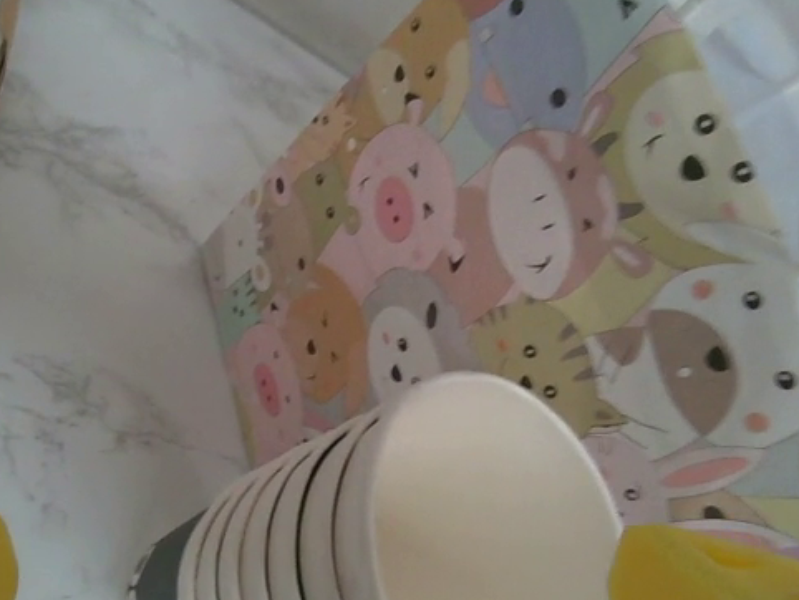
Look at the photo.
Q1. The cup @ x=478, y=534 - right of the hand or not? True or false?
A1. True

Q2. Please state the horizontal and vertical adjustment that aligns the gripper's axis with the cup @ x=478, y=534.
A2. It's 5.4 centimetres to the right and 8.6 centimetres down in the gripper's frame.

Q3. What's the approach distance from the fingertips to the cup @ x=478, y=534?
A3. Close to 8.9 centimetres.

